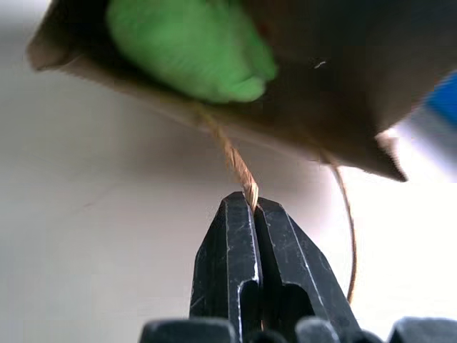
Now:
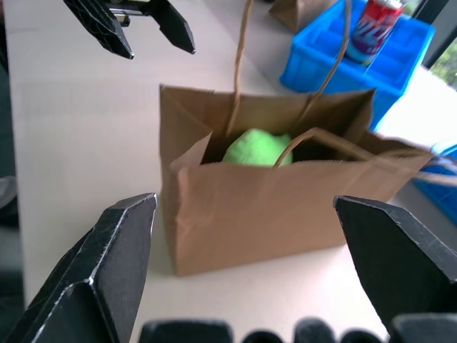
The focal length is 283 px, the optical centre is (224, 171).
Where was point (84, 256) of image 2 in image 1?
on the gripper
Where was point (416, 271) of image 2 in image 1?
on the gripper
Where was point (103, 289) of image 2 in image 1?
on the gripper
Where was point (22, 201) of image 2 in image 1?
out of view
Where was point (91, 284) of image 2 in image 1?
on the gripper
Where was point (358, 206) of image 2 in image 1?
on the gripper
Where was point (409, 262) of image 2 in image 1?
on the gripper
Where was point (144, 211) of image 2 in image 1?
on the gripper
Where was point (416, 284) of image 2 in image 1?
on the gripper
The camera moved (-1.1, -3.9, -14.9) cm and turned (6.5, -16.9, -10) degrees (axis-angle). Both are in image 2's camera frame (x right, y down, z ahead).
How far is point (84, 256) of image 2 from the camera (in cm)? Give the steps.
Match in image 1: it moves with the camera, so can't triangulate
Depth by eye ~ 6.1 cm
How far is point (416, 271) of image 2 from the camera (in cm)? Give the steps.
Match in image 1: it moves with the camera, so can't triangulate
Depth by eye ~ 6.5 cm
